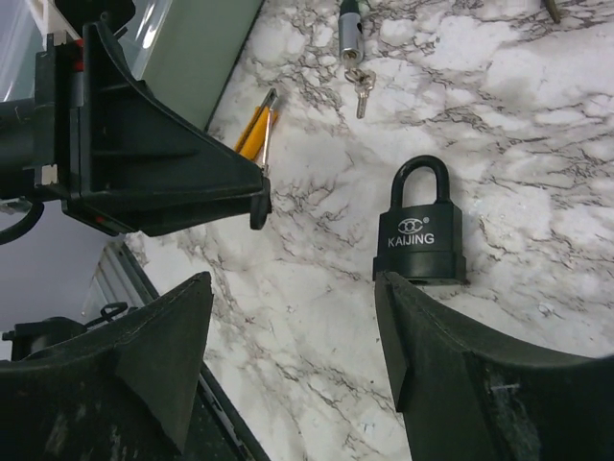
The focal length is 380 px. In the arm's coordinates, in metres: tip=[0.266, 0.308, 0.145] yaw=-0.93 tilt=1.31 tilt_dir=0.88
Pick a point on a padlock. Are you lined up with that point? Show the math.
Padlock: at (420, 237)
Where the gripper would land if lowered vertically: (439, 314)
Gap right in the image ≈ 0.007 m, after correcting for the viewing angle (in raw pixels, the point is left of the landing spot)
Gap up in the image ≈ 0.042 m
Image right, in the arm's axes = (cos(yaw), sin(yaw)) = (cos(-0.93), sin(-0.93)) = (0.598, -0.802)
Image up, in the arm's axes = (-sin(yaw), cos(yaw)) = (0.802, 0.598)
Move = gap right × image right + gap up × image up = 0.007 × (0.598, -0.802) + 0.042 × (0.802, 0.598) = (0.038, 0.020) m
Target = tip + move = (0.266, 0.308) + (0.038, 0.020) = (0.304, 0.328) m
Length of the move = √(0.038² + 0.020²) = 0.043 m
Lined up (within 0.02 m)? 0.043 ≥ 0.02, so no
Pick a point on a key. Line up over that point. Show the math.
Key: at (363, 86)
Where the gripper would land if lowered vertically: (439, 314)
Gap right in the image ≈ -0.037 m
Gap up in the image ≈ 0.197 m
Image right, in the arm's axes = (cos(yaw), sin(yaw)) = (cos(-0.93), sin(-0.93)) = (0.598, -0.802)
Image up, in the arm's axes = (-sin(yaw), cos(yaw)) = (0.802, 0.598)
Move = gap right × image right + gap up × image up = -0.037 × (0.598, -0.802) + 0.197 × (0.802, 0.598) = (0.136, 0.147) m
Target = tip + move = (0.266, 0.308) + (0.136, 0.147) = (0.402, 0.455) m
Length of the move = √(0.136² + 0.147²) = 0.200 m
Lined up to begin with (within 0.02 m)? 0.200 ≥ 0.02, so no
